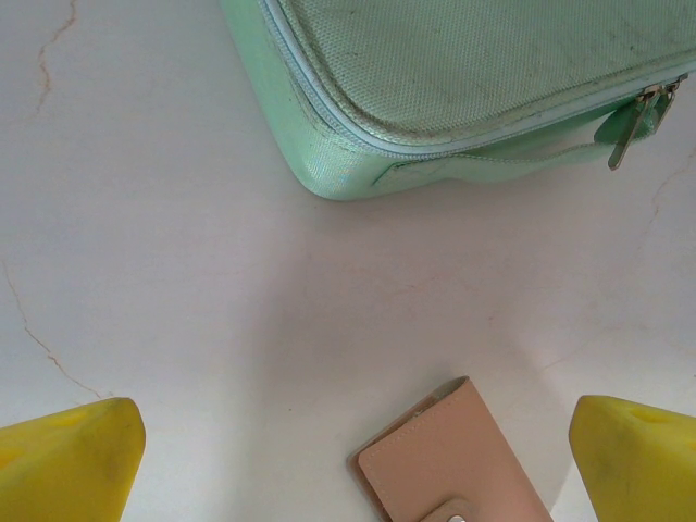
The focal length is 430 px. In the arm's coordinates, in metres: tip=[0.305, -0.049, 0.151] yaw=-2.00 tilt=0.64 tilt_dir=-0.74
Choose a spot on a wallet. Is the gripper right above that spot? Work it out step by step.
Wallet: pixel (443, 464)
Going straight down, the gripper lands at: (298, 366)
Offset right in the picture ~ 0.071 m
Offset up in the picture ~ -0.048 m
Picture right, in the arm's axes = (cos(yaw), sin(yaw)) = (cos(-2.00), sin(-2.00)) = (-0.416, -0.909)
Picture up, in the arm's axes = (-sin(yaw), cos(yaw)) = (0.909, -0.416)
Move = offset right * picture right + offset up * picture up = 0.071 * (-0.416, -0.909) + (-0.048) * (0.909, -0.416) = (-0.073, -0.045) m
New position = tip + move = (0.305, -0.049) + (-0.073, -0.045) = (0.232, -0.094) m
Distance to move = sqrt((-0.073)**2 + (-0.045)**2) = 0.086 m
Lined up (within 0.02 m)? 0.086 >= 0.02, so no
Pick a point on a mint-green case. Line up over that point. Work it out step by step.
Mint-green case: pixel (385, 95)
Going straight down, the gripper lands at: (298, 366)
Offset right in the picture ~ 0.022 m
Offset up in the picture ~ 0.103 m
Picture right, in the arm's axes = (cos(yaw), sin(yaw)) = (cos(-2.00), sin(-2.00)) = (-0.416, -0.909)
Picture up, in the arm's axes = (-sin(yaw), cos(yaw)) = (0.909, -0.416)
Move = offset right * picture right + offset up * picture up = 0.022 * (-0.416, -0.909) + 0.103 * (0.909, -0.416) = (0.084, -0.063) m
New position = tip + move = (0.305, -0.049) + (0.084, -0.063) = (0.389, -0.112) m
Distance to move = sqrt(0.084**2 + (-0.063)**2) = 0.105 m
Already lined up (within 0.02 m)? 0.105 >= 0.02, so no
